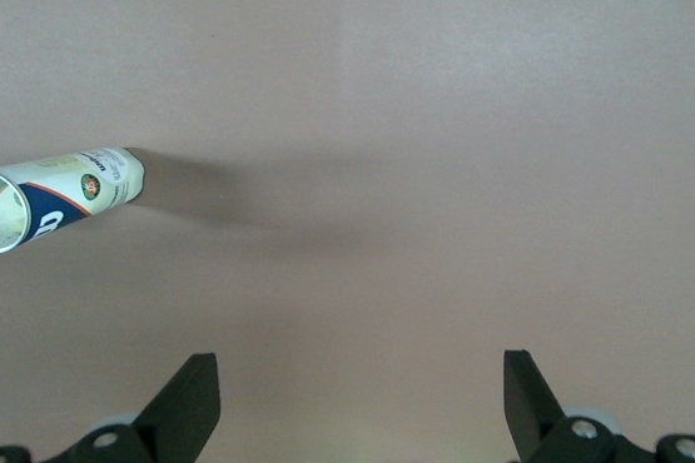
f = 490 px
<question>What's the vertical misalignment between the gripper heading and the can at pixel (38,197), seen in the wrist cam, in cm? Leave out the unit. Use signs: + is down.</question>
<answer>-1.6</answer>
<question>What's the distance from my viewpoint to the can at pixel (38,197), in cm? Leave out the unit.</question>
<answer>43.6</answer>
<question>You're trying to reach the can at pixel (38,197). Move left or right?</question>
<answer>left</answer>
